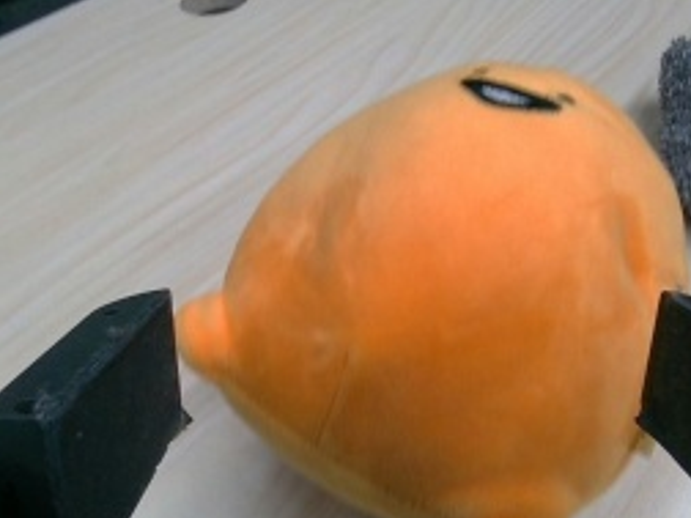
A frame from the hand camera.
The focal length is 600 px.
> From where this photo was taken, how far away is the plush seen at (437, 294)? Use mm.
101 millimeters.
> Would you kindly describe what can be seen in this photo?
A rounded orange plush toy with a black-outlined eye sits on a pale wood-grain surface, between the black jaws of a gripper. A dark grey fuzzy item is partly visible at the right edge, and part of a dark round shape shows at the top.
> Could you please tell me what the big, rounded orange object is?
A plush toy
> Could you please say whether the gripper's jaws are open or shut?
The gripper's jaws are open.
